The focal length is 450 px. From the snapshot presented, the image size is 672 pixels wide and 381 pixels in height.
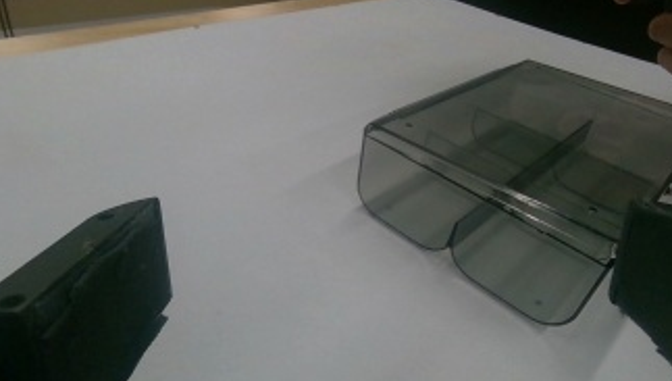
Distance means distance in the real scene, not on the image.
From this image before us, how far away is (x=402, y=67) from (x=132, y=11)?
4.683 ft

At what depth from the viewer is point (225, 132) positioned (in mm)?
302

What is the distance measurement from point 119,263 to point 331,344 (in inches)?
4.72

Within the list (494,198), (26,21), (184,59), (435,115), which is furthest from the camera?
(26,21)

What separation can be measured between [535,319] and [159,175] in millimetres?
207

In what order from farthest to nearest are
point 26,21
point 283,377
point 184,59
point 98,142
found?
point 26,21, point 184,59, point 98,142, point 283,377

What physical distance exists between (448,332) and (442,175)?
0.068m

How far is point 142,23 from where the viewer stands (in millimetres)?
517

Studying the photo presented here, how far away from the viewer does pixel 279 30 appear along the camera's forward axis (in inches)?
19.22

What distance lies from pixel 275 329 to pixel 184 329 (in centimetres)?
3.5

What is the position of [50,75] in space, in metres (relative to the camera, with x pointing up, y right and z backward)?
(0.086, -0.215, -0.345)

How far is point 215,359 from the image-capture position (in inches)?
6.53

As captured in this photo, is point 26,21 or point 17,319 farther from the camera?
point 26,21

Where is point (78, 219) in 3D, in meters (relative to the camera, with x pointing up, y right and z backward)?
(-0.014, -0.125, -0.219)

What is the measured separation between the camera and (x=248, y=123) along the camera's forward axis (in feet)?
1.035

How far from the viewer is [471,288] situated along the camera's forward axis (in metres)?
0.209

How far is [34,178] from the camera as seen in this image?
242mm

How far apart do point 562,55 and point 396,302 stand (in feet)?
1.502

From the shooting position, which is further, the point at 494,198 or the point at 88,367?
the point at 494,198

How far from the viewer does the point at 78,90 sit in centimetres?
32.8

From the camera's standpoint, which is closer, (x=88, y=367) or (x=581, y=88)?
(x=88, y=367)

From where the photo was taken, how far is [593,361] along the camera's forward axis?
0.182 m

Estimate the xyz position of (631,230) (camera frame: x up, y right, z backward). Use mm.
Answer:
(-8, 57, -85)
